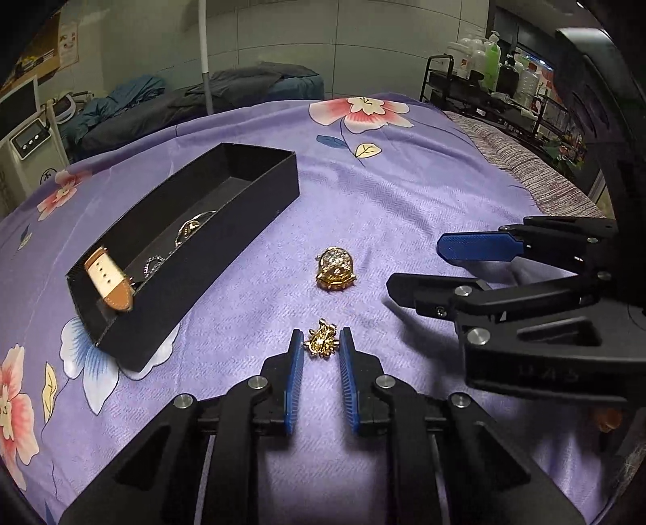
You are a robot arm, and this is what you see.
Can you estimate how wide the gold charm @ column 335, row 274 actually is? A rough figure will do.
Answer: 20 millimetres
what is distance between the soft bedspread @ column 382, row 192 and the gold charm @ column 335, row 274
A rough figure will do.
Answer: 91 millimetres
